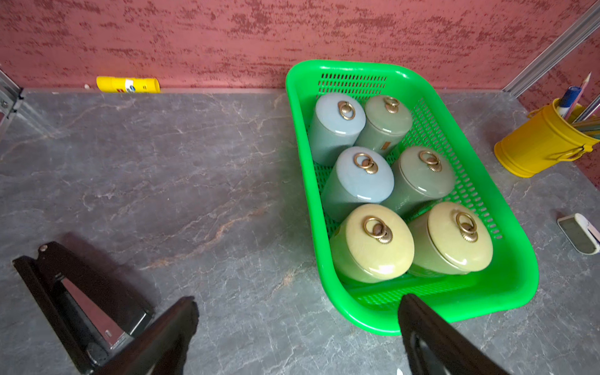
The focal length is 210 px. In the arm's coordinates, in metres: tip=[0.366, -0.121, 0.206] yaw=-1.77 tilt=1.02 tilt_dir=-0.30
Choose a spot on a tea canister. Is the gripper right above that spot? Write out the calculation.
Tea canister: pixel (372, 244)
Spot straight below the gripper: (272, 316)
Offset right in the image ~ 0.095 m
Offset up in the image ~ 0.060 m
Image right, in the arm's axes = (cos(yaw), sin(yaw)) = (cos(-1.77), sin(-1.77)) = (-0.198, -0.980)
Image up, in the arm's axes = (-sin(yaw), cos(yaw)) = (0.980, -0.198)
Move = offset right * image right + offset up * image up = 0.095 * (-0.198, -0.980) + 0.060 * (0.980, -0.198) = (0.040, -0.105) m
Goal = tip + move = (0.366, -0.121) + (0.040, -0.105) = (0.406, -0.226) m
Length of the move = sqrt(0.040**2 + (-0.105)**2) = 0.112 m
Lined up (within 0.02 m)? 0.112 >= 0.02, so no
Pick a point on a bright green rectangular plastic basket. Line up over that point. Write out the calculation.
Bright green rectangular plastic basket: pixel (494, 289)
Spot straight below the gripper: (272, 316)
Offset right in the image ~ 0.242 m
Offset up in the image ~ 0.023 m
Image right, in the arm's axes = (cos(yaw), sin(yaw)) = (cos(-1.77), sin(-1.77)) = (-0.198, -0.980)
Image up, in the arm's axes = (-sin(yaw), cos(yaw)) = (0.980, -0.198)
Move = offset right * image right + offset up * image up = 0.242 * (-0.198, -0.980) + 0.023 * (0.980, -0.198) = (-0.025, -0.242) m
Goal = tip + move = (0.366, -0.121) + (-0.025, -0.242) = (0.341, -0.363) m
Length of the move = sqrt((-0.025)**2 + (-0.242)**2) = 0.243 m
Already lined up (within 0.02 m)? 0.243 >= 0.02, so no
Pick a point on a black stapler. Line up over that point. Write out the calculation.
Black stapler: pixel (97, 313)
Spot straight below the gripper: (272, 316)
Offset right in the image ~ -0.183 m
Offset up in the image ~ 0.001 m
Image right, in the arm's axes = (cos(yaw), sin(yaw)) = (cos(-1.77), sin(-1.77)) = (-0.198, -0.980)
Image up, in the arm's axes = (-sin(yaw), cos(yaw)) = (0.980, -0.198)
Move = offset right * image right + offset up * image up = -0.183 * (-0.198, -0.980) + 0.001 * (0.980, -0.198) = (0.037, 0.179) m
Goal = tip + move = (0.366, -0.121) + (0.037, 0.179) = (0.403, 0.058) m
Length of the move = sqrt(0.037**2 + 0.179**2) = 0.183 m
Already lined up (within 0.02 m)? 0.183 >= 0.02, so no
